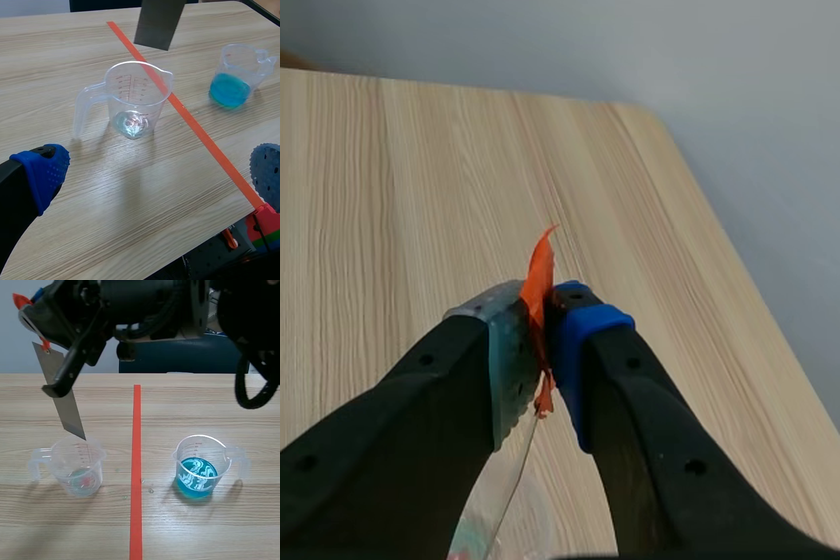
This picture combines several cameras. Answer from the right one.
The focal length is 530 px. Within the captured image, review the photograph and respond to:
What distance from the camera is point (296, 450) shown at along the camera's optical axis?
6.8 centimetres

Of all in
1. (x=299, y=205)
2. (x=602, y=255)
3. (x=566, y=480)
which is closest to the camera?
(x=566, y=480)

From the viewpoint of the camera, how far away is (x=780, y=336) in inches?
23.26

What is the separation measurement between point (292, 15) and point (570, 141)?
590 mm

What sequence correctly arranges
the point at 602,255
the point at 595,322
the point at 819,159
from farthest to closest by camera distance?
the point at 819,159, the point at 602,255, the point at 595,322

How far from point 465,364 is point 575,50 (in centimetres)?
77.6

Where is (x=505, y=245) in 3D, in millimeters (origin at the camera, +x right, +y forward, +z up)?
(-56, 559, 36)

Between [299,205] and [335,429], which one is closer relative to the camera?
[335,429]

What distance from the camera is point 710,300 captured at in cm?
59.5

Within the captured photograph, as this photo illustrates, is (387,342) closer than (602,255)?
Yes

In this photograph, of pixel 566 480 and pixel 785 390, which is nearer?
pixel 566 480

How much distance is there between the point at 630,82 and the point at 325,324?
1.862 feet

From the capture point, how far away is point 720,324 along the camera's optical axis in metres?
0.58

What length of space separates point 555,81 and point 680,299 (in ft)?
1.44

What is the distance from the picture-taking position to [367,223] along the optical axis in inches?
20.79

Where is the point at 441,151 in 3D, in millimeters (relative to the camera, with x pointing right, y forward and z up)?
(-137, 621, 150)

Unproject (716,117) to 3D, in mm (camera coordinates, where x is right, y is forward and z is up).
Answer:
(236, 782, 247)

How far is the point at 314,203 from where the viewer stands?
525 millimetres

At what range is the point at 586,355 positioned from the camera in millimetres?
104

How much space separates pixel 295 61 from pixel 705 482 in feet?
3.45

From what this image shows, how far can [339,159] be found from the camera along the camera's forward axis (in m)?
0.57

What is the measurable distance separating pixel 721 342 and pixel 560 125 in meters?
0.36

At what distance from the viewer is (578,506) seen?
0.41m
